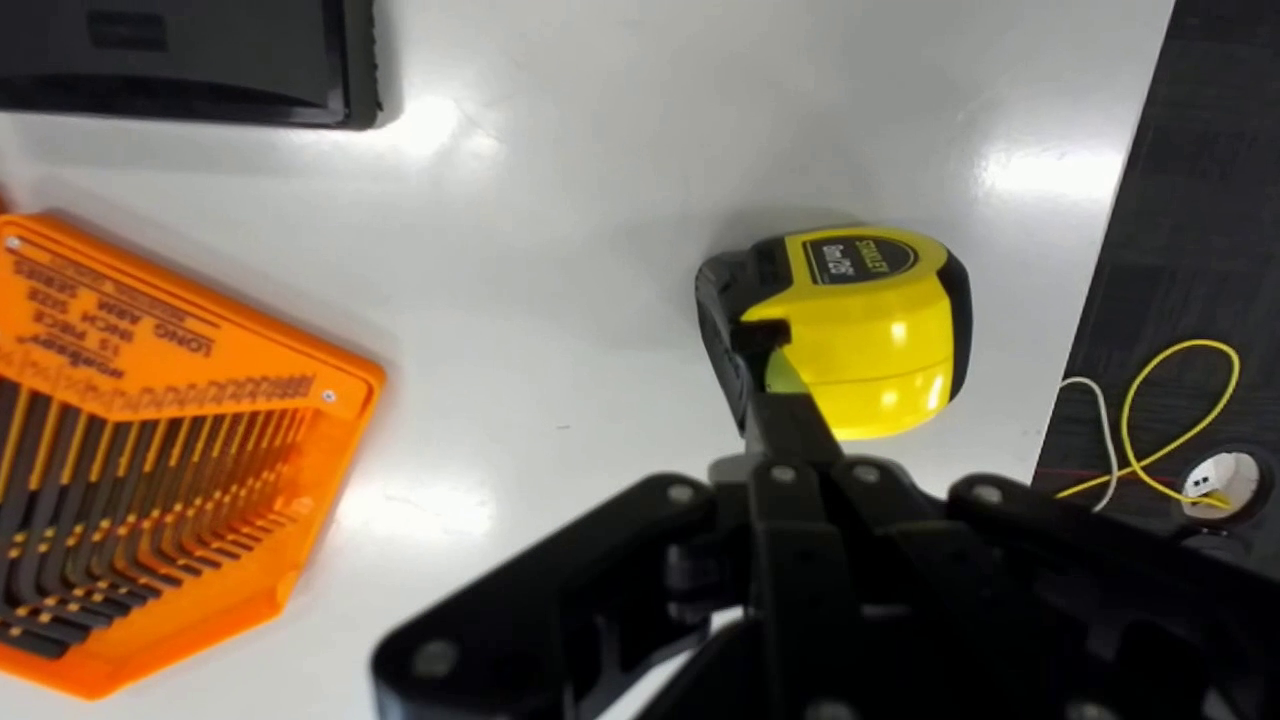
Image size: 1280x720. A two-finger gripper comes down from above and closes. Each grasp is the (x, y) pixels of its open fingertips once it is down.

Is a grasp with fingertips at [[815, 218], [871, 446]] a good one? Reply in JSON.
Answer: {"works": true}

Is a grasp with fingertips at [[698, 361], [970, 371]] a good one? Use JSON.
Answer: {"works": true}

